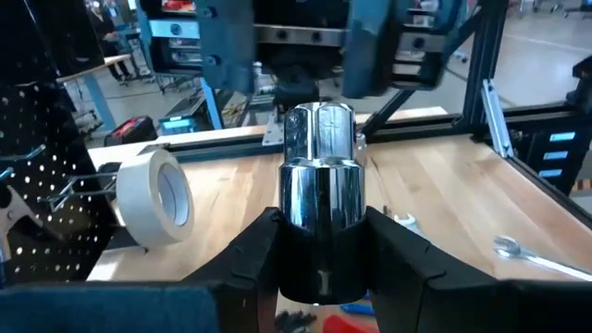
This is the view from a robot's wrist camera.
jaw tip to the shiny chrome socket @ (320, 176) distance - 1.3 in
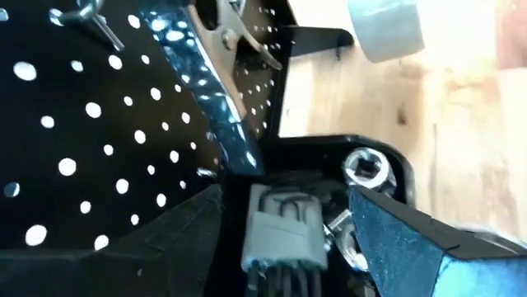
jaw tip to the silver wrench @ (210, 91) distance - 2.1 in
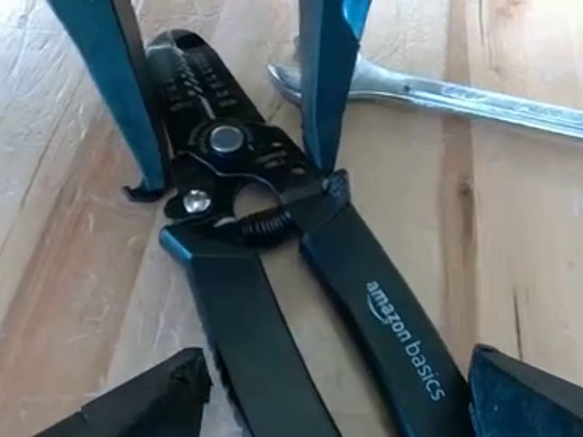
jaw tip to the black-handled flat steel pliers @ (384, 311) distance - 0.6 in
